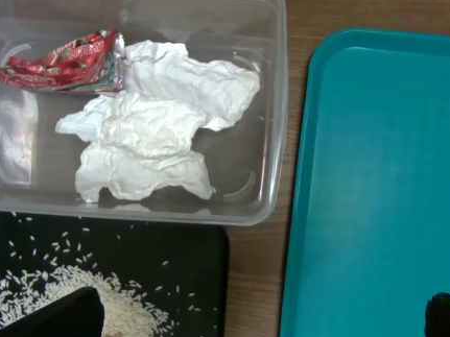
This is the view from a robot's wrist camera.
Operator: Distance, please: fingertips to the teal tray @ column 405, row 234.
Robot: 291 mm
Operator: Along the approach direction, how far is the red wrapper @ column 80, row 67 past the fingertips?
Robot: 263 mm
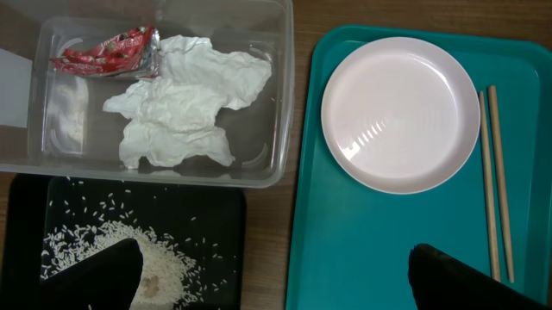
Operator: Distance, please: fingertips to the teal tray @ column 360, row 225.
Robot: 277 mm
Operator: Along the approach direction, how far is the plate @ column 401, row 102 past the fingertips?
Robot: 271 mm
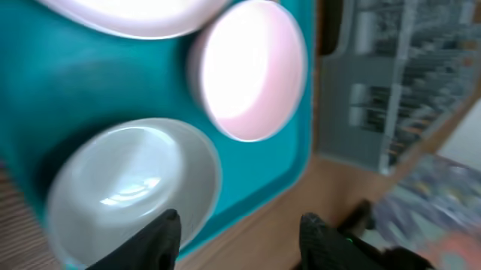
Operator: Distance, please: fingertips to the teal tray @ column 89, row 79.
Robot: 152 mm
